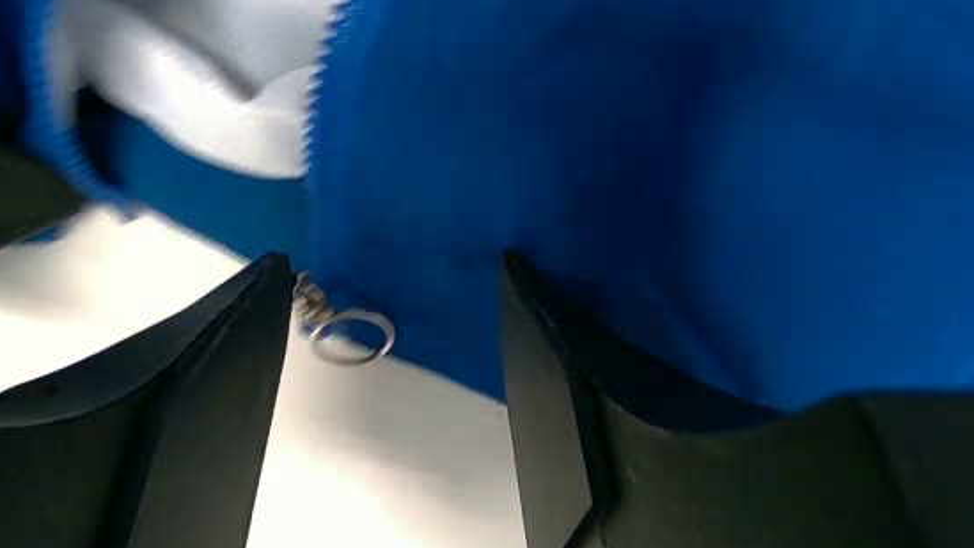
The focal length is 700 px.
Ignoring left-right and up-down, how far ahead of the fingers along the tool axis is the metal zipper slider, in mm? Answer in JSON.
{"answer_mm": 7}
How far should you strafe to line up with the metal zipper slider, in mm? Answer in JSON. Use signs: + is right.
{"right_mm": -21}
